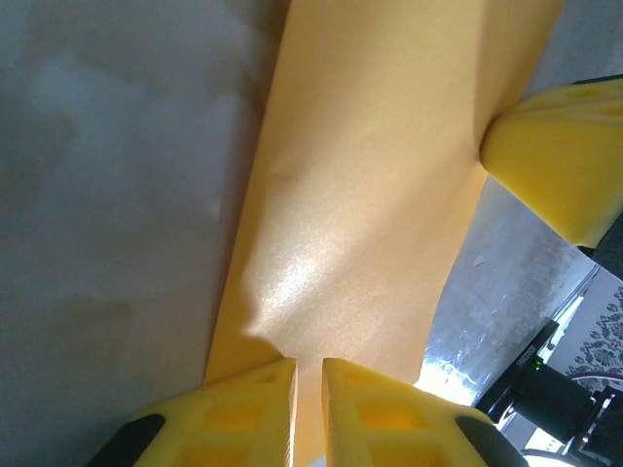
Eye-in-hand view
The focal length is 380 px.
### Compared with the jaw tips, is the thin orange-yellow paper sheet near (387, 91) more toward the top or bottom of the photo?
Top.

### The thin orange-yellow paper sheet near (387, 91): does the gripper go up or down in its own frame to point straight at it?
Up.

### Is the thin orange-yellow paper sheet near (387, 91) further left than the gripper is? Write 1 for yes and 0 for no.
0

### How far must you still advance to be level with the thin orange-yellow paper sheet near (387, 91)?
Approximately 10 mm.

